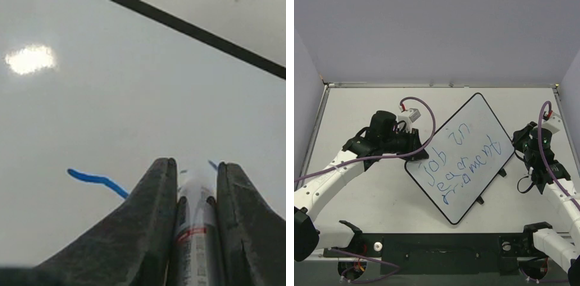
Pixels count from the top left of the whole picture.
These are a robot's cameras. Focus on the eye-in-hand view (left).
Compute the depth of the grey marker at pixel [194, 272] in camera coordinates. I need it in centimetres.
It's 9.7 centimetres away.
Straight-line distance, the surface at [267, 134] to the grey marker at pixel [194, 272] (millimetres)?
About 181 millimetres.
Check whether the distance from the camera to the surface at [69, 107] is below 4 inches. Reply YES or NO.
NO
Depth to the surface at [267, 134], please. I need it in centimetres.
The surface at [267, 134] sits about 26.9 centimetres away.
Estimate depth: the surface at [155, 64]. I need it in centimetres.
26.0 centimetres.
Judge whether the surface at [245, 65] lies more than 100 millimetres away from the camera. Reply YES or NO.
YES
